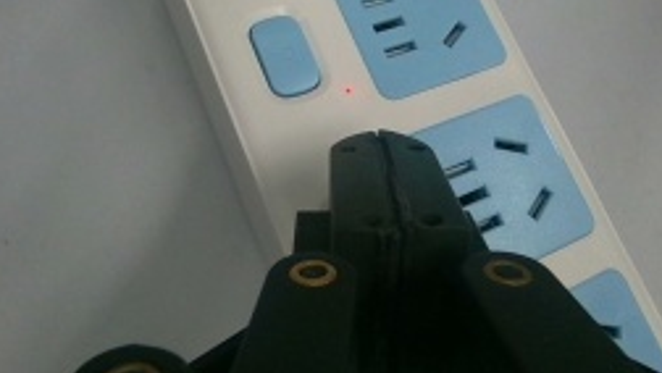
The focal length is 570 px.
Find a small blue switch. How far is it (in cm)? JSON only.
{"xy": [279, 38], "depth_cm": 12.3}
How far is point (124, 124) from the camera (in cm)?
13.7
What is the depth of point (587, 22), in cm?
17.9
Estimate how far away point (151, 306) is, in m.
0.13
